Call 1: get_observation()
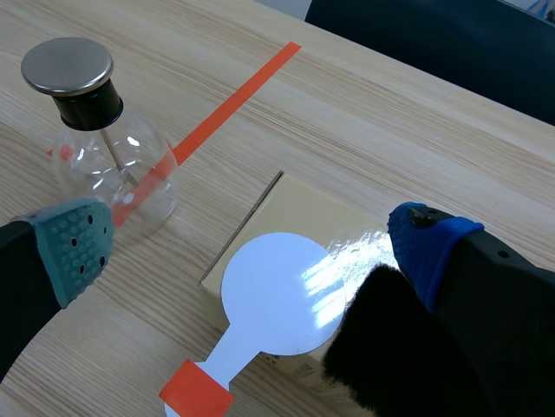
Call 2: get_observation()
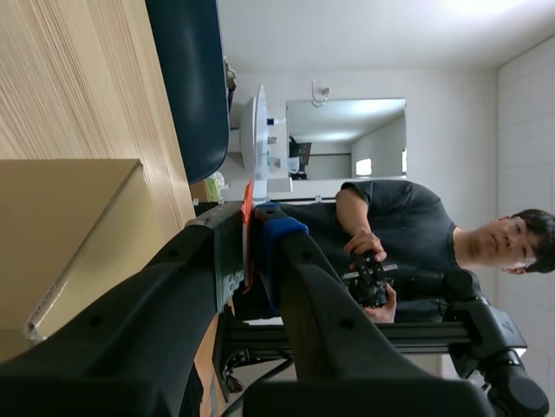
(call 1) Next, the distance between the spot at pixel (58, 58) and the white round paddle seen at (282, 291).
Around 0.197 m, point to point.
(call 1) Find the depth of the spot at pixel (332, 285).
Close to 0.193 m.
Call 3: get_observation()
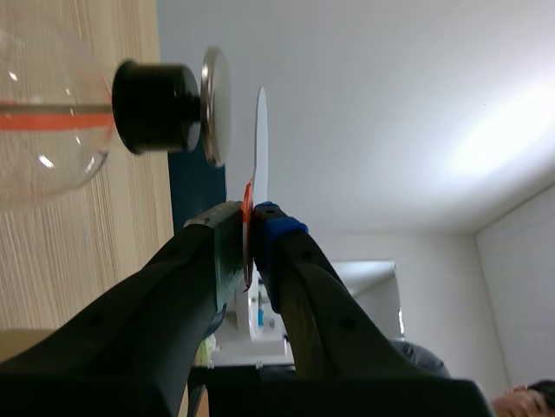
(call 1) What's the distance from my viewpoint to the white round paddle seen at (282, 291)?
It's 0.188 m away.
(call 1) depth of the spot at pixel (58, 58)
The spot at pixel (58, 58) sits about 0.207 m away.
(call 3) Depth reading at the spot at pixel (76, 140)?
0.296 m, roughly.
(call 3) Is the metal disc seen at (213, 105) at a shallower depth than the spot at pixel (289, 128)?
Yes
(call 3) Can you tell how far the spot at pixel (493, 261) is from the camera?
2.559 m or so.
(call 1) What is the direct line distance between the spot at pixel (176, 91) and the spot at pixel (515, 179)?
My estimate is 0.424 m.
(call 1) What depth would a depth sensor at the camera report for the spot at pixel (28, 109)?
I'd estimate 0.390 m.
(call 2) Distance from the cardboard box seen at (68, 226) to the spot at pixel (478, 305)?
That's roughly 0.999 m.
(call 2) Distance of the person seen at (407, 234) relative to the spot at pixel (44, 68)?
Estimated: 1.018 m.
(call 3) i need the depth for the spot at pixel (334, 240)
It's about 2.811 m away.
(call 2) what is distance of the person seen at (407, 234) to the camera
Around 1.070 m.
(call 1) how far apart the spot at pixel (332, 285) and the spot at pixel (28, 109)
Roughly 0.412 m in a straight line.
